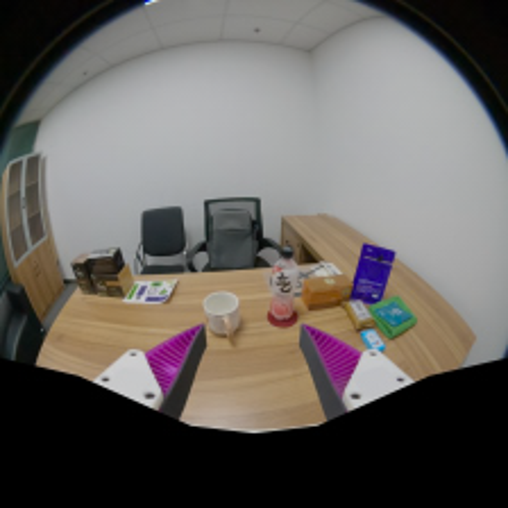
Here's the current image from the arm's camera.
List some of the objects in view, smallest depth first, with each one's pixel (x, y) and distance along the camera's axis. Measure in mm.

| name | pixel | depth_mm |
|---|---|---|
| small blue packet | [373, 341] | 414 |
| green packet | [384, 327] | 455 |
| plastic drink bottle | [284, 273] | 462 |
| small blue packet | [393, 314] | 476 |
| yellow snack package | [354, 309] | 519 |
| black brown box | [105, 261] | 529 |
| white mug | [221, 309] | 533 |
| red round coaster | [273, 320] | 534 |
| purple pouch | [373, 268] | 557 |
| black brown box | [119, 284] | 568 |
| white green booklet | [159, 291] | 648 |
| wooden cabinet | [302, 250] | 1178 |
| black office chair | [234, 239] | 1315 |
| black office chair | [162, 230] | 1459 |

